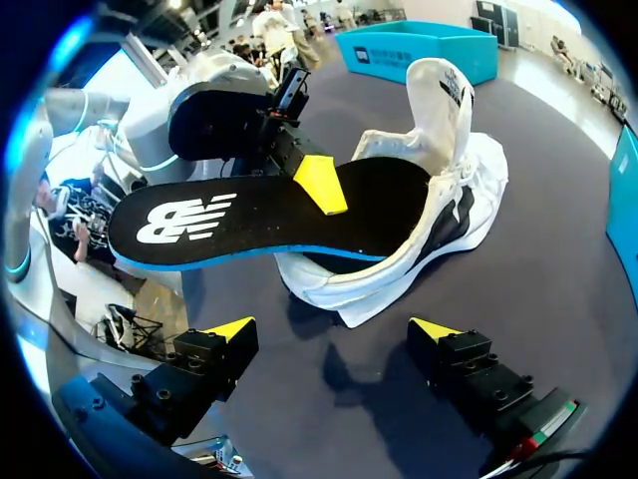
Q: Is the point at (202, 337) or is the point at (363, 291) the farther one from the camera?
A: point at (363, 291)
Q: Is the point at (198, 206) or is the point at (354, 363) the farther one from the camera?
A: point at (354, 363)
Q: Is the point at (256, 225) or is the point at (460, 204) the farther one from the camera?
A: point at (460, 204)
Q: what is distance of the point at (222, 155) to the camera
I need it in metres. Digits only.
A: 0.149
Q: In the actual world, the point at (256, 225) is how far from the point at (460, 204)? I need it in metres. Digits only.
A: 0.160
